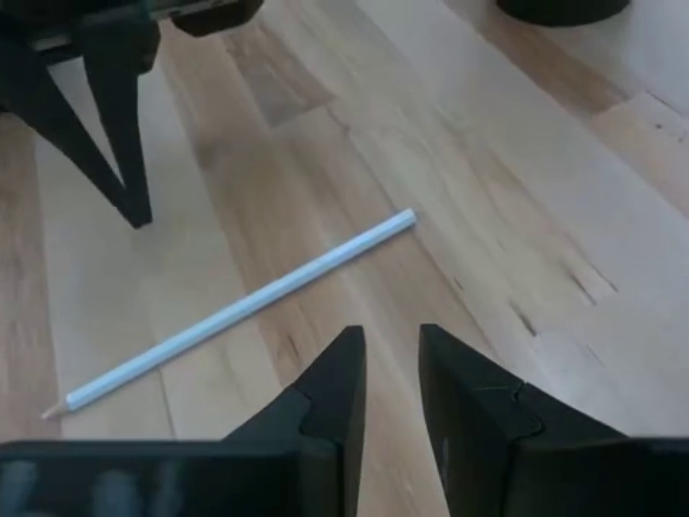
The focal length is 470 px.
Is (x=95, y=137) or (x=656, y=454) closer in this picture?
(x=656, y=454)

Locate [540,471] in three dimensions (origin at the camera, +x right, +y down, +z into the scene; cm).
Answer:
(2.2, 2.4, 5.2)

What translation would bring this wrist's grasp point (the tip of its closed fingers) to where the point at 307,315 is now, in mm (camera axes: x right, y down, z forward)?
(-26, 4, 84)

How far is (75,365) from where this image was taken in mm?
199

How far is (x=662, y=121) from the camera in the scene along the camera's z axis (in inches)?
8.47

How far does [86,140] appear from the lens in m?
0.183

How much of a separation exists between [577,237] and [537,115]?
2.85 inches

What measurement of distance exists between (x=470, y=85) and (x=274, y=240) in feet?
0.439

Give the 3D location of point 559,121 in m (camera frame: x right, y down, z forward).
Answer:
(0.104, -0.067, 0.225)

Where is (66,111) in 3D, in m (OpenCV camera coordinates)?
(-0.106, -0.056, 0.177)

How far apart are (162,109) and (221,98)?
0.120 feet

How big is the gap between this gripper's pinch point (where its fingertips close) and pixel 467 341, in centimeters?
7.8

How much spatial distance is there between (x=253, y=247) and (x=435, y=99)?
12.4 cm

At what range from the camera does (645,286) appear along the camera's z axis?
176mm

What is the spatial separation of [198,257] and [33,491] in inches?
7.41

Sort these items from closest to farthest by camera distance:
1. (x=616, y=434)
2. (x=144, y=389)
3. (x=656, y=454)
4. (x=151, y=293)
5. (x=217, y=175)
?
1. (x=656, y=454)
2. (x=616, y=434)
3. (x=144, y=389)
4. (x=151, y=293)
5. (x=217, y=175)

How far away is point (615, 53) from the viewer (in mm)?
243

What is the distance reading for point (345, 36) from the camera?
0.287m

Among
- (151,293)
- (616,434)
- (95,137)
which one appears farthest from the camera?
(95,137)

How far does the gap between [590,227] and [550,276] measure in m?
0.030

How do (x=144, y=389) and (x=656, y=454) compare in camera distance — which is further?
(x=144, y=389)

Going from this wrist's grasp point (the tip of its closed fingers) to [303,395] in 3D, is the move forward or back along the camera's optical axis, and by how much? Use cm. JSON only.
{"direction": "back", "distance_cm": 4.0}

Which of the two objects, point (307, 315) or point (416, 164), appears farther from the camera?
point (416, 164)

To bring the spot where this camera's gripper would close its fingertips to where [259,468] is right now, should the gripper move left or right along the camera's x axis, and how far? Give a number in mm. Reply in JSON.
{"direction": "left", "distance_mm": 18}

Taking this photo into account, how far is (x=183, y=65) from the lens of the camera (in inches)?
11.74

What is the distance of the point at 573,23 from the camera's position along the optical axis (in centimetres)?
25.7

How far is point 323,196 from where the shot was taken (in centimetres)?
22.5
